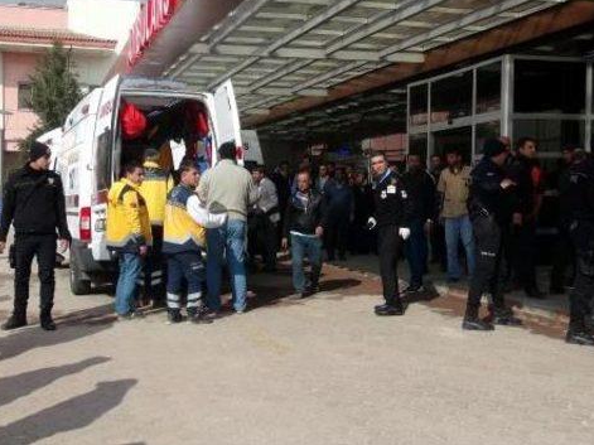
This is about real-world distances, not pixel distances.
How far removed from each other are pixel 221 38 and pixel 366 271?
165 inches

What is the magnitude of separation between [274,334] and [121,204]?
85.2 inches

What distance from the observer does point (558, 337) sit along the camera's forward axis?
7.45 meters

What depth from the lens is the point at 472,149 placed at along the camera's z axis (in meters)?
12.6

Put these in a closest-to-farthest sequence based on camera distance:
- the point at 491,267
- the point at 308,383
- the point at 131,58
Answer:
the point at 308,383, the point at 491,267, the point at 131,58

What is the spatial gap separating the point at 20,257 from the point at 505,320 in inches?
192

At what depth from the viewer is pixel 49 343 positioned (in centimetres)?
728

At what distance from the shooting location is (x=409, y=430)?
183 inches

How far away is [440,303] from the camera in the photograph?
959 centimetres

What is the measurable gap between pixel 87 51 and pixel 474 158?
27659 millimetres

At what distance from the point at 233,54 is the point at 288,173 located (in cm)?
360

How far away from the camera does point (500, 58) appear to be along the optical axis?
11.7 m

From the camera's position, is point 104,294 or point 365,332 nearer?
point 365,332

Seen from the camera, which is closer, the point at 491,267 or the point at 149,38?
the point at 491,267

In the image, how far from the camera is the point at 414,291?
10275 millimetres

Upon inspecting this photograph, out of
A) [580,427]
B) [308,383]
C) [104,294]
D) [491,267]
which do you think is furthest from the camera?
[104,294]

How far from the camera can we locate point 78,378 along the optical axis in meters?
5.92

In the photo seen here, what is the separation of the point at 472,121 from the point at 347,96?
487cm

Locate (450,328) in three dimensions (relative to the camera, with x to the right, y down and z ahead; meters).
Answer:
(1.53, 1.05, 7.90)

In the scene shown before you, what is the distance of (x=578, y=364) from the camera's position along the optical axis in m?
6.32

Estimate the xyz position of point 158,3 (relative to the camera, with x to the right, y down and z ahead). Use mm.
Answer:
(-1934, -3060, 11093)

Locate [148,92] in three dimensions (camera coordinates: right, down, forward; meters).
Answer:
(-1.75, -1.53, 9.39)

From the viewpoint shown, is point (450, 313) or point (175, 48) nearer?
point (450, 313)
